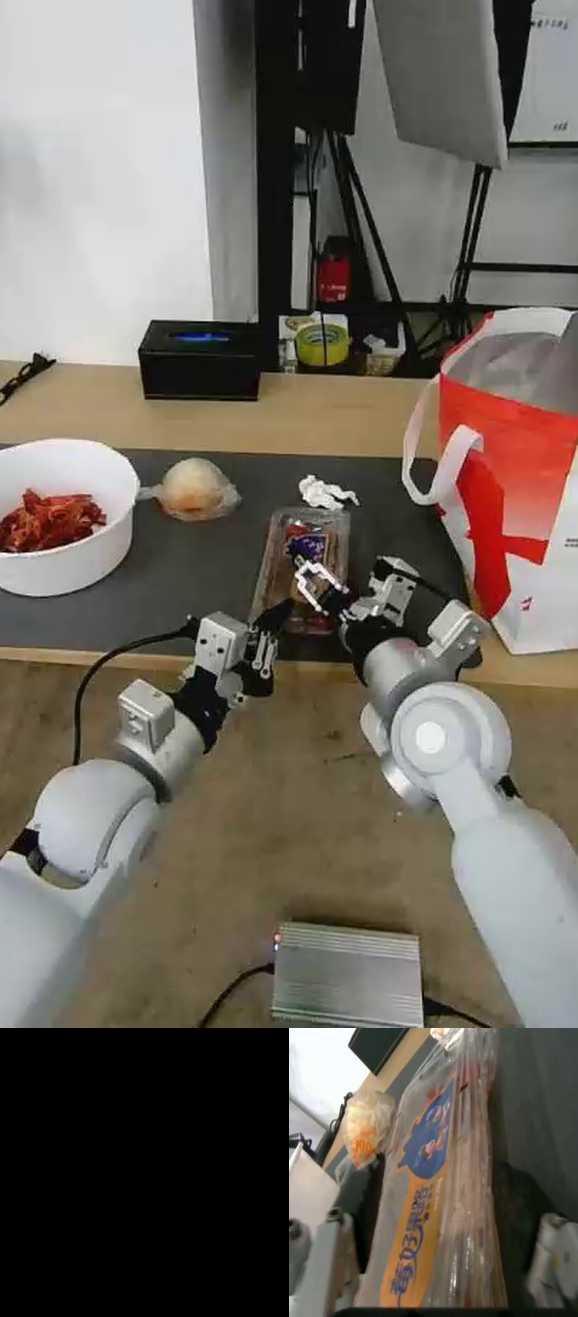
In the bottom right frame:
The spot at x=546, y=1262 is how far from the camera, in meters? roughly 0.085 m
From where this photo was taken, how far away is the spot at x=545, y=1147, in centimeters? roughly 13.3 cm
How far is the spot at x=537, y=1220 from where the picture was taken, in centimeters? roughly 8.8 cm
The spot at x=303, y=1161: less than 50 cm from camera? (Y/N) Y
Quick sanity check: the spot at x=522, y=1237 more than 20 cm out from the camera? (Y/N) N
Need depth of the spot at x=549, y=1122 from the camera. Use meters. roughly 0.138 m
